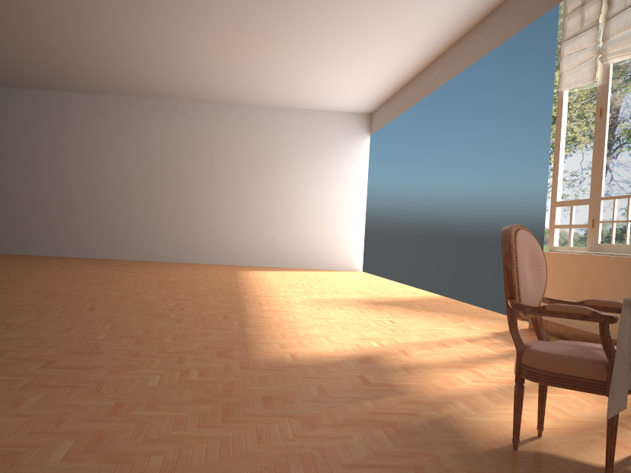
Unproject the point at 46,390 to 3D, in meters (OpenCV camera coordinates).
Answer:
(-1.33, 0.76, 3.28)

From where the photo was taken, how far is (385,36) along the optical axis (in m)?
10.6

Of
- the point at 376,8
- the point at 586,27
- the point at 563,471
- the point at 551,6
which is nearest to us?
the point at 563,471

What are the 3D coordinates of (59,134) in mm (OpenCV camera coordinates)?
(-6189, -2470, 16283)

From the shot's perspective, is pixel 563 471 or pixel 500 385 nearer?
pixel 563 471

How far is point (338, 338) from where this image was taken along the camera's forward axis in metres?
5.55

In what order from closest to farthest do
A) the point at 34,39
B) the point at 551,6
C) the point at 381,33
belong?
the point at 551,6
the point at 381,33
the point at 34,39

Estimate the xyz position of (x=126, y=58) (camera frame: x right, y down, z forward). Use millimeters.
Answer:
(-3567, -3367, 12795)

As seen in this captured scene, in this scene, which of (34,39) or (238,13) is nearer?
(238,13)

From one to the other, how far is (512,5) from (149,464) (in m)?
7.91

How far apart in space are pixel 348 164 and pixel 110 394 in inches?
561

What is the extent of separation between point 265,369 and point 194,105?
13485mm

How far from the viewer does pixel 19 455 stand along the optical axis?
234cm

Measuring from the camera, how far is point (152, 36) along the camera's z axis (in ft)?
37.0

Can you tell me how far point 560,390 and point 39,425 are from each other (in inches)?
114

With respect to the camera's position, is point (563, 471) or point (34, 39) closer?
point (563, 471)

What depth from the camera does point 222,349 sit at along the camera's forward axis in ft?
15.4

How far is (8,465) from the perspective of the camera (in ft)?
7.33

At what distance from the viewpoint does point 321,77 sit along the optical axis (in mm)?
13573

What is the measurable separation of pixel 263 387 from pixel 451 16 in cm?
745

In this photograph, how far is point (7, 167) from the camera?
53.0 feet

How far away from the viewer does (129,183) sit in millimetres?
16487

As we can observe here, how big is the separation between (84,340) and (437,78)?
8.60m
